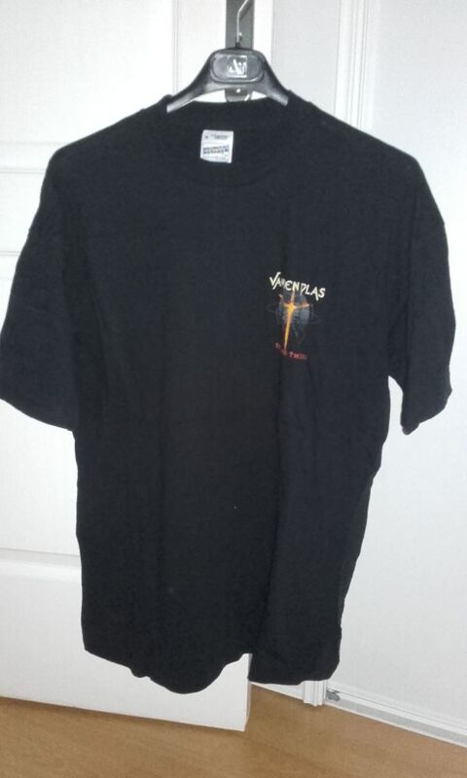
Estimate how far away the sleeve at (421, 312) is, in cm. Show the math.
Endpoints: (421, 171), (404, 434)
Physical size: about 32.6 cm
Size in the image = sqrt((421 - 404)^2 + (434 - 171)^2) = 264 px
Focal length: about 650 px
Distance from the camera = focal length * physical size / size in the image = 650 * 32.6 / 264 = 80.3 cm
